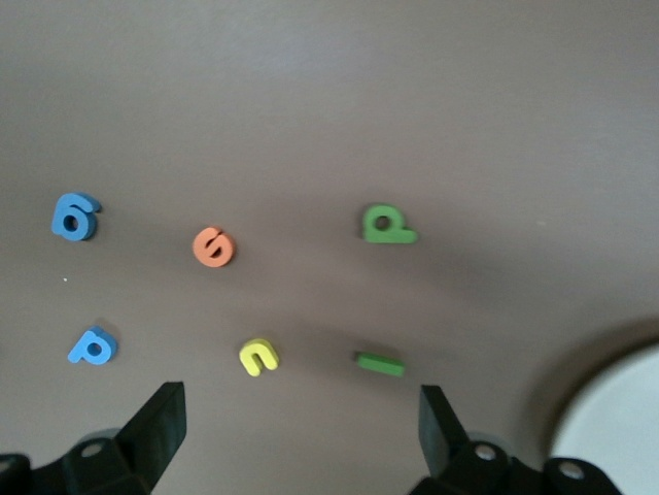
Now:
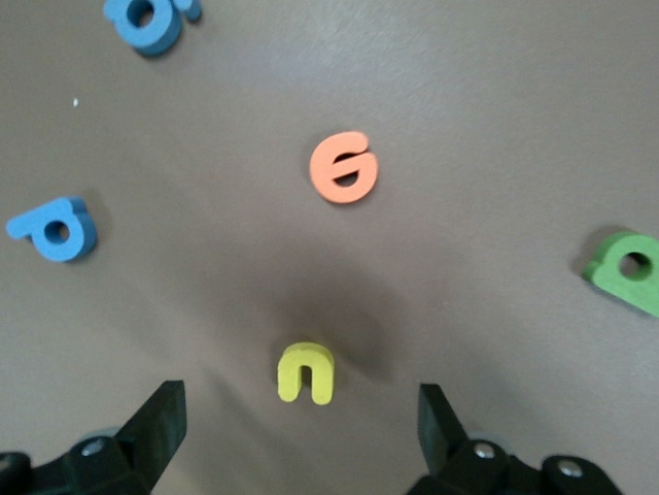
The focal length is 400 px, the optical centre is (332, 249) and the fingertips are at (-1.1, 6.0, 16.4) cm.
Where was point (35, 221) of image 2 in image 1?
[80, 349]
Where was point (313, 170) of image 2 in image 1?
[198, 257]
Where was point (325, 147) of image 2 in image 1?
[198, 243]
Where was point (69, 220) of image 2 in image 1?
[97, 340]
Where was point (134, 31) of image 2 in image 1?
[73, 232]
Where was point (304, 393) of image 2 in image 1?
[264, 366]
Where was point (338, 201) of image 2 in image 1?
[219, 266]
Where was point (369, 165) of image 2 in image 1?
[223, 241]
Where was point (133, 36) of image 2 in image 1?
[74, 237]
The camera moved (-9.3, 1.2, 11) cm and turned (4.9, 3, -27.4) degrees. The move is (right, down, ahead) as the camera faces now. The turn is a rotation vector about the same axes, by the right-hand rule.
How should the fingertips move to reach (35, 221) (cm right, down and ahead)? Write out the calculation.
Match in image 1: (80, 349)
Lens distortion: small
With the camera's turn undone = (80, 349) rotated by (-4.9, -3, 27.4) degrees = (20, 249)
Parallax in y = 249 − 221 = 28 px
Pixels from centre = 249 − 249 = 0 px
Depth = (focal length × move down − pixels from centre × move ahead) ÷ parallax = (400 × 1.2 − 0 × 11) ÷ 28 = (480 − 0) ÷ 28 = 480 ÷ 28 = 17.1 cm
Right of the camera ≈ -12.9 cm
Down from the camera ≈ -1.2 cm
From the fingertips = (right, down, depth) − fingertips = (-12.9, -1.2, 17.1) − (-1.1, 6.0, 16.4) = (-11.8, -7.2, 0.7) cm
Between the fingers? no
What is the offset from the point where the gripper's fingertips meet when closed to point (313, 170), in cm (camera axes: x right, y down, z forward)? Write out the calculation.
Match in image 1: (198, 257)
Lens distortion: small
With the camera's turn undone = (198, 257) rotated by (-4.9, -3, 27.4) degrees = (179, 222)
Parallax in x = 179 − 313 = -134 px
Pixels from centre = 179 − 332 = -153 px
Depth = (focal length × move right − pixels from centre × move ahead) ÷ parallax = (400 × (-9.3) − (-153) × 11) ÷ (-134) = (-3720 − (-1683)) ÷ (-134) = -2037 ÷ (-134) = 15.2 cm
Right of the camera = (x − centre x) × depth ÷ focal length = (313 − 332) × 15.2 ÷ 400 = -0.7 cm
Down from the camera = (y − centre y) × depth ÷ focal length = (170 − 249) × 15.2 ÷ 400 = -3.0 cm
From the fingertips = (right, down, depth) − fingertips = (-0.7, -3.0, 15.2) − (-1.1, 6.0, 16.4) = (0.4, -9.0, -1.2) cm
Between the fingers? no
